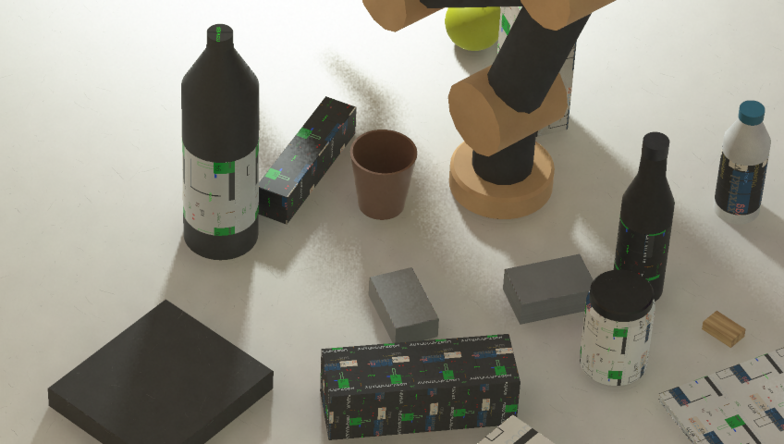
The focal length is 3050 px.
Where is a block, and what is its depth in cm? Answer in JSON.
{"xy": [547, 289], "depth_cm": 349.1}
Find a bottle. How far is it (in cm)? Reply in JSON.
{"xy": [647, 215], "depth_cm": 342.7}
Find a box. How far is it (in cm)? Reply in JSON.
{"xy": [306, 159], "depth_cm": 361.8}
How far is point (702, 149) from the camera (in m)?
3.72
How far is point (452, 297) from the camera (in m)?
3.52
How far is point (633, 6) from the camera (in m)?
3.91
